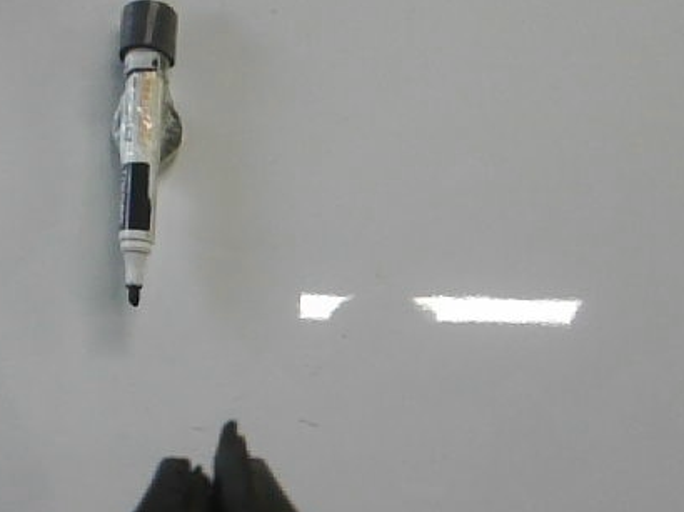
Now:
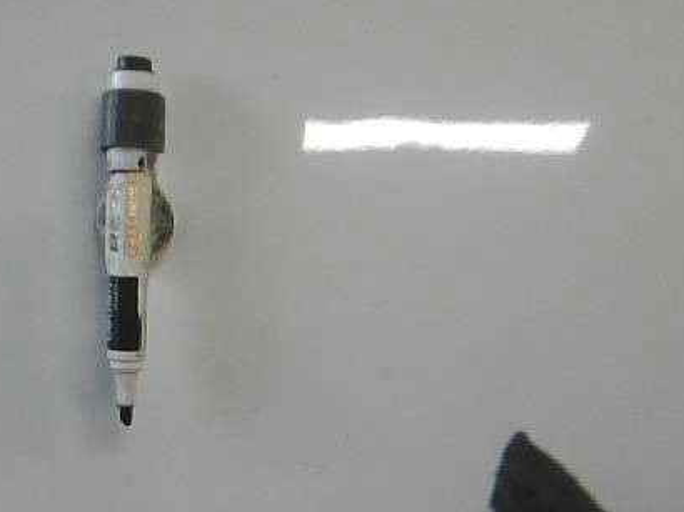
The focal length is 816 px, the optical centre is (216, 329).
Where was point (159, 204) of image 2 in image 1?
[169, 108]
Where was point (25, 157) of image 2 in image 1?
[51, 79]
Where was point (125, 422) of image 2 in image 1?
[134, 303]
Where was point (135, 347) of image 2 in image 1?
[145, 228]
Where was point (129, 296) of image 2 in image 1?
[140, 179]
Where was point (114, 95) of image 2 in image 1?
[132, 6]
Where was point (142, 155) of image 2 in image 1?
[156, 57]
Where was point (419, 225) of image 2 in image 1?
[406, 135]
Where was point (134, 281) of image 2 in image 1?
[145, 166]
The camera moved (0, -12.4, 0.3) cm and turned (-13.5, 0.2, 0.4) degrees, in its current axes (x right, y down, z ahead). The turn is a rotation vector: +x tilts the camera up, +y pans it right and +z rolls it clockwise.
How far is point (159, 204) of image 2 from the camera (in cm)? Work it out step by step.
Same point in image 1: (169, 108)
Lens distortion: small
Without the rotation = (169, 108) rotated by (13.5, -0.2, -0.4) degrees = (159, -117)
Shift in y = -117 - 204 = -321 px
Pixels from centre = -117 - 329 = -446 px
Depth = (focal length * move down - pixels from centre * move ahead) / shift = (816 * (-12.4) - (-446) * 0.3) / (-321) = (-10118.4 - (-133.8)) / (-321) = -9984.6 / (-321) = 31.1 cm
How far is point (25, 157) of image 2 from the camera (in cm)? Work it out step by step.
Same point in image 1: (51, 79)
Lens distortion: small
Without the rotation = (51, 79) rotated by (13.5, -0.2, -0.4) degrees = (27, -151)
Shift in y = -151 - 157 = -308 px
Pixels from centre = -151 - 329 = -480 px
Depth = (focal length * move down - pixels from centre * move ahead) / shift = (816 * (-12.4) - (-480) * 0.3) / (-308) = (-10118.4 - (-144)) / (-308) = -9974.4 / (-308) = 32.4 cm
